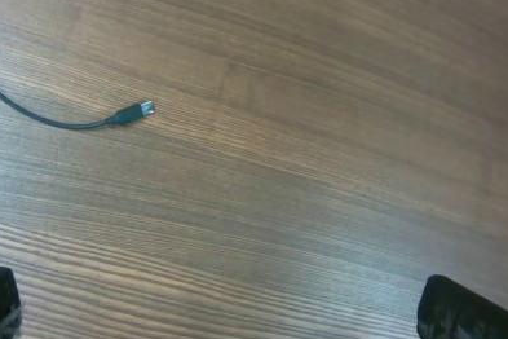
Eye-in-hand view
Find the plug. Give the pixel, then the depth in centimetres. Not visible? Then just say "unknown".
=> <138, 111>, 41.6 centimeters
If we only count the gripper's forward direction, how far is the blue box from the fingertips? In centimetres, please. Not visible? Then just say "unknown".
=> unknown
